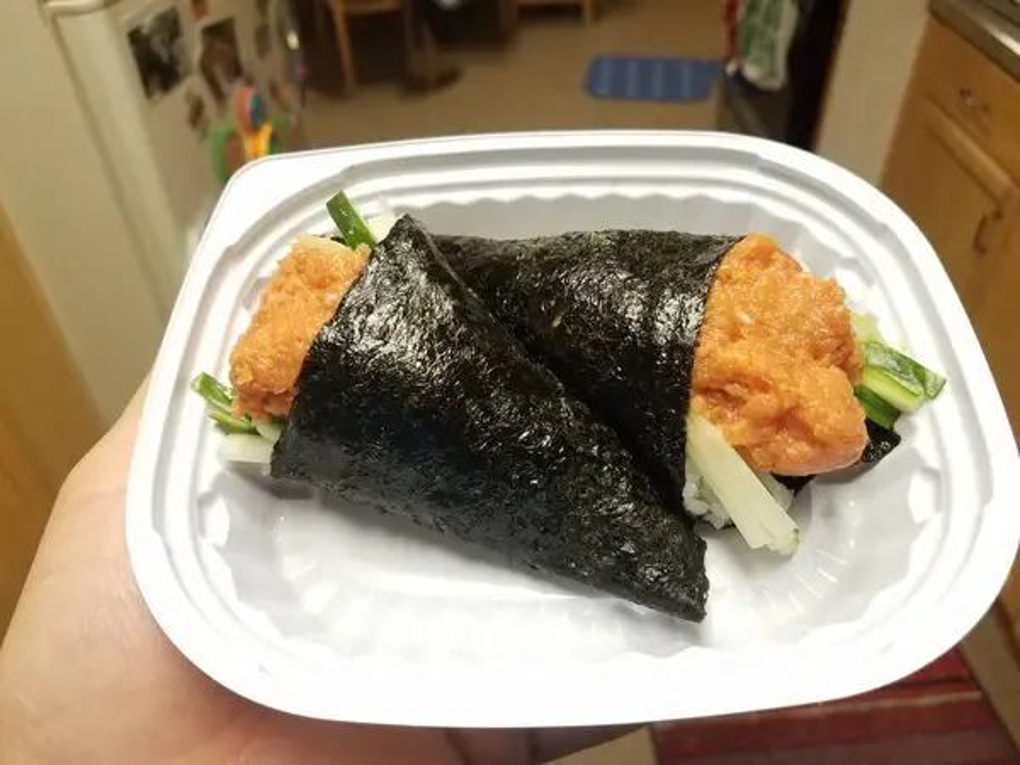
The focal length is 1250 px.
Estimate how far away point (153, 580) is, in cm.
25.8
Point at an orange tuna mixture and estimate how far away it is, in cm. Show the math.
Position in the image: (779, 364)
Edges: (745, 238), (810, 473)
Apparent size = sqrt((810 - 745)**2 + (473 - 238)**2) = 244 px
True size ~ 5.2 cm
Distance from the camera = focal length * true size / apparent size = 1250 * 5.2 / 244 = 26.6 cm
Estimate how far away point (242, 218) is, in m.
0.318
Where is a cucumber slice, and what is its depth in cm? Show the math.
Position in the image: (901, 371)
Edges: (862, 347), (940, 391)
Apparent size = sqrt((940 - 862)**2 + (391 - 347)**2) = 90 px
True size ~ 2.0 cm
Distance from the camera = focal length * true size / apparent size = 1250 * 2.0 / 90 = 27.8 cm
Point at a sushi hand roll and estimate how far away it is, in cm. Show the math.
Position in the image: (453, 422)
Edges: (266, 293), (704, 595)
Apparent size = sqrt((704 - 266)**2 + (595 - 293)**2) = 532 px
True size ~ 11.7 cm
Distance from the camera = focal length * true size / apparent size = 1250 * 11.7 / 532 = 27.5 cm
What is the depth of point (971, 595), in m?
0.245
